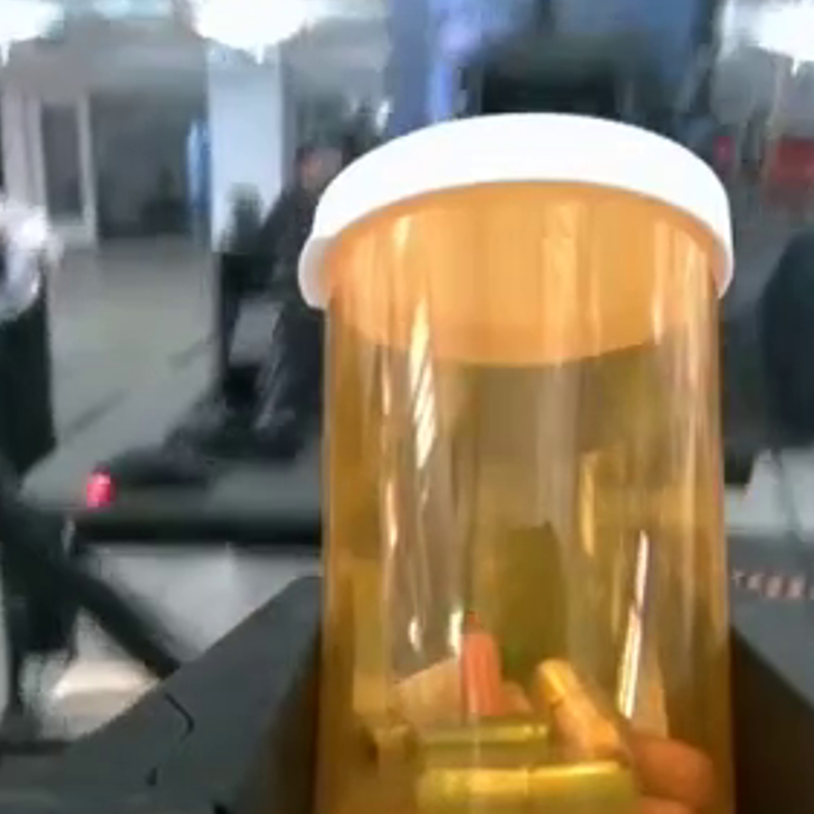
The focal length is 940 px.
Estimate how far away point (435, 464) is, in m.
0.09
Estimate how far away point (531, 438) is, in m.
0.09
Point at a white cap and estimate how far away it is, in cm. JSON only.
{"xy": [534, 146], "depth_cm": 9.1}
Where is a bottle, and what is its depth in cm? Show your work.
Location: (514, 265)
Edges: (325, 519), (719, 515)
Apparent span = sqrt((719 - 325)^2 + (519 - 515)^2) = 394 px
Physical span ≈ 3.9 cm
Distance from the camera = focal length * physical span / apparent span = 940 * 3.9 / 394 = 9.3 cm
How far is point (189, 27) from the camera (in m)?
4.02
